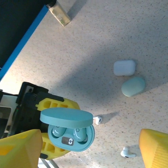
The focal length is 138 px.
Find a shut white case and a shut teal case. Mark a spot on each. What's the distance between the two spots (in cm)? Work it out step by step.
Shut white case: pixel (124, 67), depth: about 37.0 cm
Shut teal case: pixel (133, 86), depth: about 34.0 cm
Difference in the image plane: about 5.3 cm
Depth difference = 37.0 - 34.0 = 3.0 cm
Straight-line distance = sqrt(difference in the image plane^2 + depth difference^2) = sqrt(5.3^2 + 3.0^2) = 6.1 cm
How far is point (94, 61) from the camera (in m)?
0.440
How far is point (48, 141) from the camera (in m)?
0.173
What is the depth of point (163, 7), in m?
0.397
